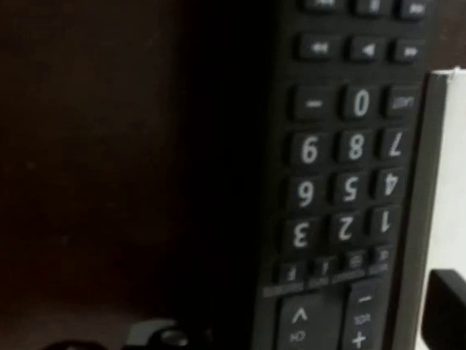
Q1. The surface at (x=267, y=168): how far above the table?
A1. 0.027 metres

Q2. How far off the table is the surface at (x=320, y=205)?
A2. 0.028 metres

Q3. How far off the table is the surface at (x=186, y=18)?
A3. 0.000 metres

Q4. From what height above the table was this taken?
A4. 0.135 metres

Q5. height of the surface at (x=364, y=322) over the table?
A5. 0.029 metres

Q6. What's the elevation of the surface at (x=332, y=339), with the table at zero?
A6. 0.029 metres

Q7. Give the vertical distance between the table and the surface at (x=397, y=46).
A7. 0.029 metres

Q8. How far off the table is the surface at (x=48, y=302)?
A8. 0.000 metres

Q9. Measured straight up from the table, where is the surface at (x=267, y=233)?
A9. 0.028 metres

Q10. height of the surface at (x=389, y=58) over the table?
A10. 0.027 metres

